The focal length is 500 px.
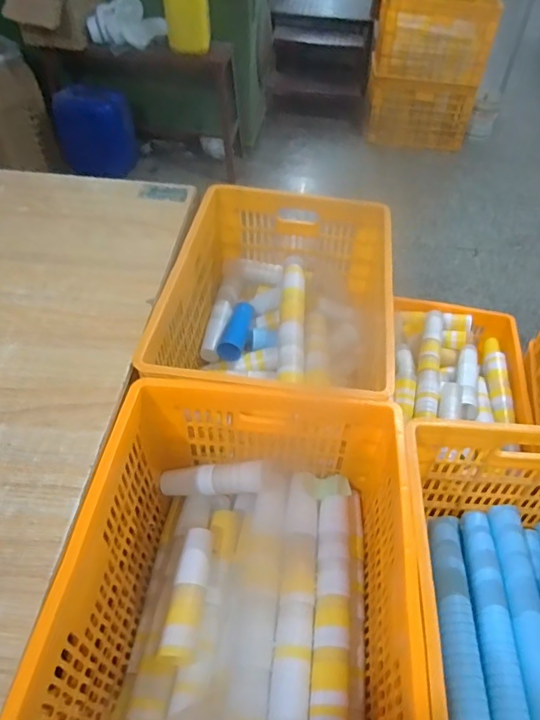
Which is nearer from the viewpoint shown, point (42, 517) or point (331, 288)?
point (42, 517)

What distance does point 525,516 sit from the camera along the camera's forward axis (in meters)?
0.957

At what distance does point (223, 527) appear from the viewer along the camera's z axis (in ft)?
3.198

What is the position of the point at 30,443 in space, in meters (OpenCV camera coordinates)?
(-0.349, 0.126, 0.761)

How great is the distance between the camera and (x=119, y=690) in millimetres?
848

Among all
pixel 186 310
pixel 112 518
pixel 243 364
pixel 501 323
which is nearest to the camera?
pixel 112 518

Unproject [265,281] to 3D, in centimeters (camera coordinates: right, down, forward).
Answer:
(-0.5, -21.2, 139.1)

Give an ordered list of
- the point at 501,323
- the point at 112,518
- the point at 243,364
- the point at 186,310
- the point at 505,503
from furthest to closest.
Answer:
1. the point at 501,323
2. the point at 243,364
3. the point at 186,310
4. the point at 505,503
5. the point at 112,518

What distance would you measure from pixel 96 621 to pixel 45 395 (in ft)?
1.163

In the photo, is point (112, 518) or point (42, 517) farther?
point (112, 518)

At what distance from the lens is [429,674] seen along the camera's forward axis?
551 millimetres

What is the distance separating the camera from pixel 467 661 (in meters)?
0.758

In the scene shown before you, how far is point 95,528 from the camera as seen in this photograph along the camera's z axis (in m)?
0.700

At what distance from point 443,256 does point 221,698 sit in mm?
2097

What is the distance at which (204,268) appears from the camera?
125.9 centimetres

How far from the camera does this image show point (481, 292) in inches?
85.56

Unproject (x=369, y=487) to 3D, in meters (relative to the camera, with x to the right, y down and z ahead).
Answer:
(0.200, 0.254, 0.959)

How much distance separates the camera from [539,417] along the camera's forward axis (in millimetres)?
1246

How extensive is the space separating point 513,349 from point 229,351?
0.885 meters

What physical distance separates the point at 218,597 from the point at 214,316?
0.706 metres

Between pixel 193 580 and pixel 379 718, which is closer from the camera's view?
pixel 379 718

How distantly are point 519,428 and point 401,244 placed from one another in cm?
172.3

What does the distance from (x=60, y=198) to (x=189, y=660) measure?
1011 millimetres
